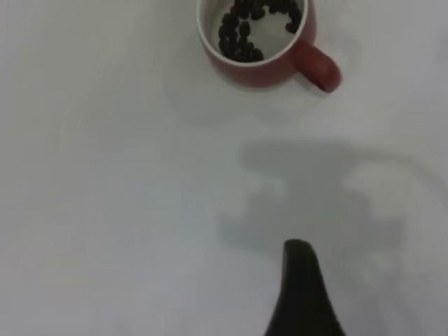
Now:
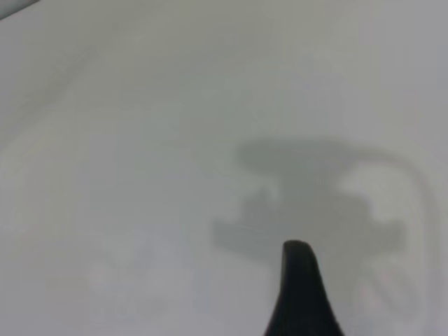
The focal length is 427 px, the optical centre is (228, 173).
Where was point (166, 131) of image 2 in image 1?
[64, 55]
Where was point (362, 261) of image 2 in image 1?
[268, 98]
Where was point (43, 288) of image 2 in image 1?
[14, 238]
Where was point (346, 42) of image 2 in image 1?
out of view
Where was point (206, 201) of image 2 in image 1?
[122, 103]
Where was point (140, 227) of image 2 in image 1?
[75, 150]
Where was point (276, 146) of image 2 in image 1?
[160, 29]
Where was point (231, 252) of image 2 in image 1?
[159, 138]
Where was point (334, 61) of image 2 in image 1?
out of view
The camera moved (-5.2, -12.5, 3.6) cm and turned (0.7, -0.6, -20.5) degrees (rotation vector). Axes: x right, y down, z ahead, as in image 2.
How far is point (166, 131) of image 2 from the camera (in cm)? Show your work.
Match in image 1: (64, 55)
Lens distortion: small
With the camera's turn undone = (64, 55) rotated by (-0.7, 0.6, 20.5) degrees = (120, 12)
Disparity in y = 12 - 131 = -119 px
Pixels from centre = 12 - 173 = -161 px
Depth = (focal length * move down - pixels from centre * move ahead) / disparity = (427 * (-12.5) - (-161) * 3.6) / (-119) = (-5337.5 - (-579.6)) / (-119) = -4757.9 / (-119) = 40.0 cm
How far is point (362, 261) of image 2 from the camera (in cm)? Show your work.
Match in image 1: (268, 98)
Lens distortion: small
With the camera's turn undone = (268, 98) rotated by (-0.7, 0.6, 20.5) degrees = (295, 123)
Disparity in y = 123 - 261 = -138 px
Pixels from centre = 123 - 173 = -50 px
Depth = (focal length * move down - pixels from centre * move ahead) / disparity = (427 * (-12.5) - (-50) * 3.6) / (-138) = (-5337.5 - (-180)) / (-138) = -5157.5 / (-138) = 37.4 cm
